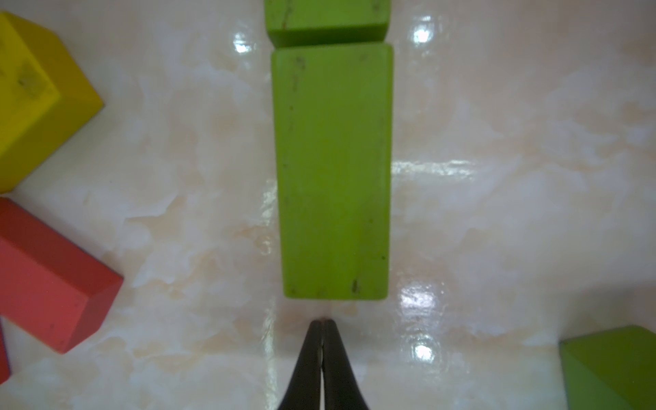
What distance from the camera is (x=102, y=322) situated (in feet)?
0.345

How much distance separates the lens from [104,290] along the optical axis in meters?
0.093

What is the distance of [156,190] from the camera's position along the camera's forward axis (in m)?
0.093

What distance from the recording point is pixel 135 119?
3.51 inches

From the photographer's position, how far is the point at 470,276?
0.089m

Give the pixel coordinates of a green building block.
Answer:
[333,170]

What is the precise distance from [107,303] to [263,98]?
0.107 meters

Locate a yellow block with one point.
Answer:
(31,95)

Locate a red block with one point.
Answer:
(45, 276)

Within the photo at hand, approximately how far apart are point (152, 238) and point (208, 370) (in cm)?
6.3

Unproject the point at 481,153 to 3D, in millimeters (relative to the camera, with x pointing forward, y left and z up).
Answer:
(82, -56, 16)

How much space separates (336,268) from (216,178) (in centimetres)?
5.9

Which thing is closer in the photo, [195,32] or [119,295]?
[195,32]

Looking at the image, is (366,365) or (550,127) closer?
(550,127)

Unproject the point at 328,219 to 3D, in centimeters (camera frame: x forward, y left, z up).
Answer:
(6.2, -0.1, -0.5)

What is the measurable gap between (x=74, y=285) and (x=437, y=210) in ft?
0.462

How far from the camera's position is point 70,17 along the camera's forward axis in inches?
3.34

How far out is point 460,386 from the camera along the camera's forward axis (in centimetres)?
9.8

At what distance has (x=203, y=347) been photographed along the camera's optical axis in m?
0.104
